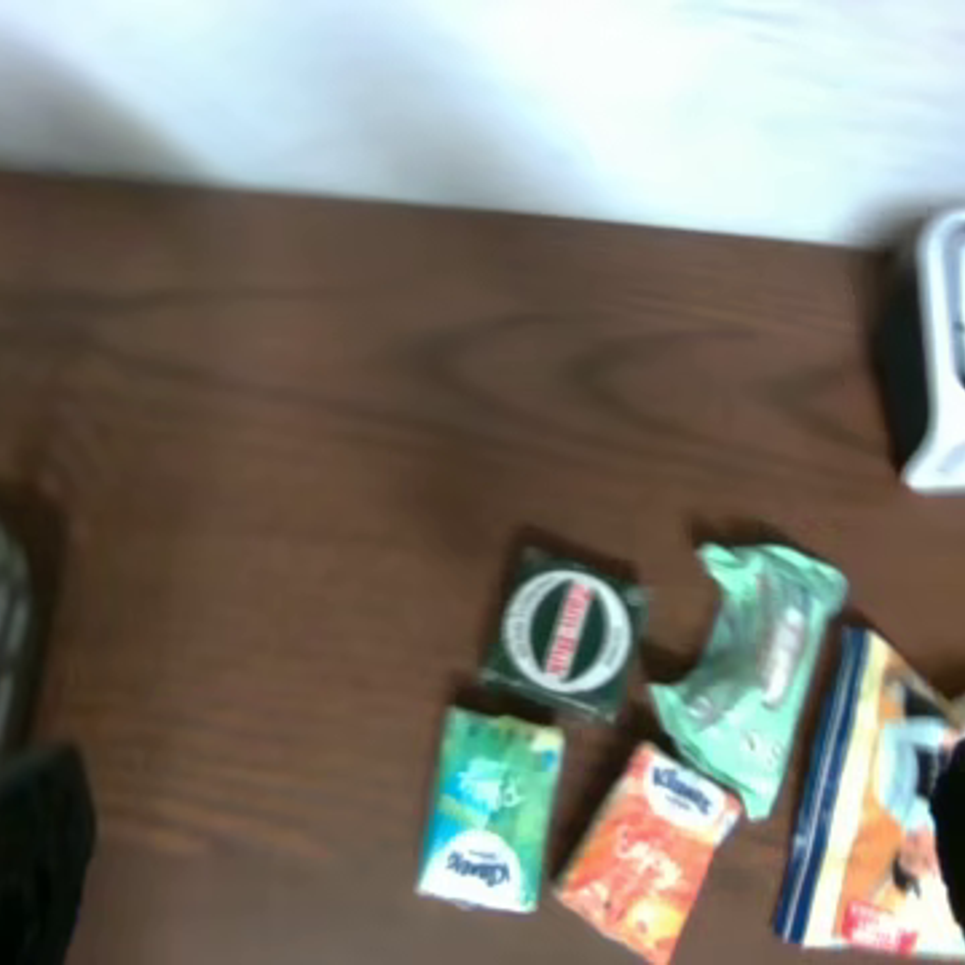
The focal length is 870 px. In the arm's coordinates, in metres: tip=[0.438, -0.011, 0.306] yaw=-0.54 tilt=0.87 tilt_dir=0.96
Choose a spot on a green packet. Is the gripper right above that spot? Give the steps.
Green packet: at (733, 706)
Going straight down, the gripper lands at: (441, 840)
Error right in the image ≈ 0.120 m
Error up in the image ≈ 0.054 m
Image right, in the arm's axes = (cos(yaw), sin(yaw)) = (cos(-0.54), sin(-0.54)) = (0.858, -0.514)
Image up, in the arm's axes = (-sin(yaw), cos(yaw)) = (0.514, 0.858)
Move = error right · image right + error up · image up = 0.120 · (0.858, -0.514) + 0.054 · (0.514, 0.858) = (0.131, -0.015) m
New position = tip + move = (0.438, -0.011) + (0.131, -0.015) = (0.569, -0.026) m
Length of the move = √(0.131² + (-0.015)²) = 0.132 m
Lined up (within 0.02 m)? 0.132 ≥ 0.02, so no
